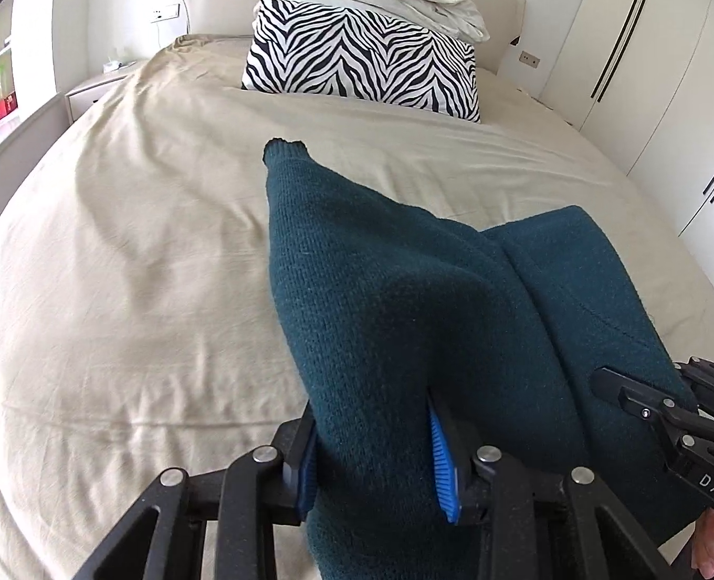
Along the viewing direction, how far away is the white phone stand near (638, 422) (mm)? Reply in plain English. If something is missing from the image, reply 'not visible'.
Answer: not visible
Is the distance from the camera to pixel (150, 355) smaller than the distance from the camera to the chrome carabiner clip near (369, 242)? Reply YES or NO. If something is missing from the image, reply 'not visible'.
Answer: not visible
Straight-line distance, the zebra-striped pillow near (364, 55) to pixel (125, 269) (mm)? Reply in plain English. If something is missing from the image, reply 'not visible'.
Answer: The direct distance between the zebra-striped pillow near (364, 55) and pixel (125, 269) works out to 678 millimetres.
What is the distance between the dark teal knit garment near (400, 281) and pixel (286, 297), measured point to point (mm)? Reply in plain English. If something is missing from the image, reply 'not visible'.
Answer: The straight-line distance between the dark teal knit garment near (400, 281) and pixel (286, 297) is 43 millimetres.
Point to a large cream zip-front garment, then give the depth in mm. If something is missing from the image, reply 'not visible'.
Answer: not visible
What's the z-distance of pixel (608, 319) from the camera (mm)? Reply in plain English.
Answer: From the viewpoint of this photo, pixel (608, 319) is 135 millimetres away.
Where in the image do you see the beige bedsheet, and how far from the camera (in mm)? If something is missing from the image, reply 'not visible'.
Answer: (111, 260), 243 millimetres
